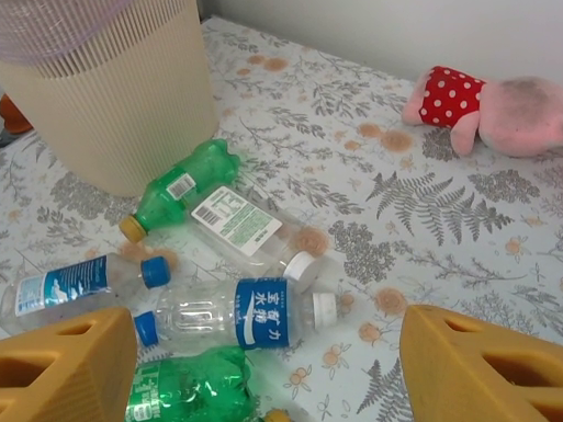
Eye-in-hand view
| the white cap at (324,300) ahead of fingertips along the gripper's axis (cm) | 23 |
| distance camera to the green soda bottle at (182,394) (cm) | 34 |
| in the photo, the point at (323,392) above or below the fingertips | below |
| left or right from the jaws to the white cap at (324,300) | right |
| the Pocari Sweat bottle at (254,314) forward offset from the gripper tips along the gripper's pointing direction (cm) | 21 |
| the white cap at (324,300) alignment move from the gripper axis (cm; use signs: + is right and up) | 5, -20 |
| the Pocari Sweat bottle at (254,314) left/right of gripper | left |
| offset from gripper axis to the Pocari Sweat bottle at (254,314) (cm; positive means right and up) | -1, -20 |
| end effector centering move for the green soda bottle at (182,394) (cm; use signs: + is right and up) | -7, -24 |
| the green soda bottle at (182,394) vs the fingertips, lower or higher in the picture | lower |
